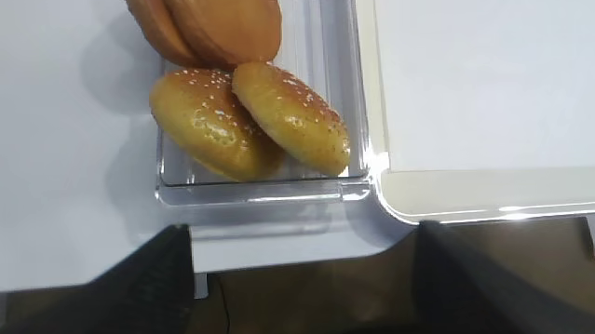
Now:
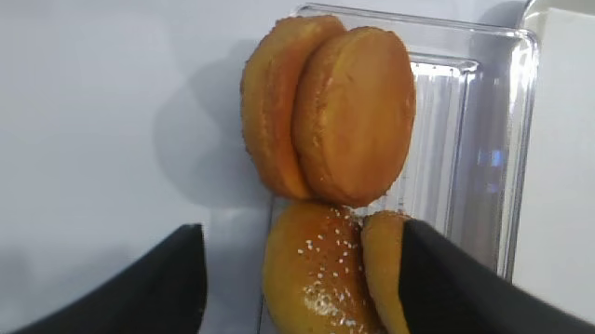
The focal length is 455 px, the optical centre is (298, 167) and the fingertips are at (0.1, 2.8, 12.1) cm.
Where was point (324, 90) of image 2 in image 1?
out of view
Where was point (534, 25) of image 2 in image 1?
out of view
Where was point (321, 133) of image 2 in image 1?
out of view
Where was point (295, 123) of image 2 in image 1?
out of view
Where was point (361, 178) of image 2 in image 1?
[231, 38]
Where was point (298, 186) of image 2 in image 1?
[177, 41]
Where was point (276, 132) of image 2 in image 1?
out of view
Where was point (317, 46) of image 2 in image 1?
out of view
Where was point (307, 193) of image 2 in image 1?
[188, 52]
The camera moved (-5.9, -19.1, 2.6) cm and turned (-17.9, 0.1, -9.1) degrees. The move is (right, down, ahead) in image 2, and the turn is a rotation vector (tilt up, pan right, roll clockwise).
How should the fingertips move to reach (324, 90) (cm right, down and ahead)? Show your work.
Match in image 1: out of view, so can't triangulate
Depth by eye ≈ 20.8 cm
Right of the camera = (x - centre x) * depth / focal length = (324 - 298) * 20.8 / 455 = 1.2 cm
Down from the camera = (y - centre y) * depth / focal length = (90 - 167) * 20.8 / 455 = -3.5 cm
From the fingertips = (right, down, depth) - fingertips = (1.2, -3.5, 20.8) - (0.1, 2.8, 12.1) = (1.1, -6.3, 8.7) cm
If I closed now, would that point be between the fingertips? no
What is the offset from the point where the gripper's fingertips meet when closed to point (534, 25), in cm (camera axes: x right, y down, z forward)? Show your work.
Match in image 1: out of view, so can't triangulate
Depth by eye ≈ 29.6 cm
Right of the camera ≈ 15.1 cm
Down from the camera ≈ -9.1 cm
From the fingertips = (right, down, depth) - fingertips = (15.1, -9.1, 29.6) - (0.1, 2.8, 12.1) = (15.0, -11.9, 17.5) cm
If I closed now, would that point be between the fingertips? no
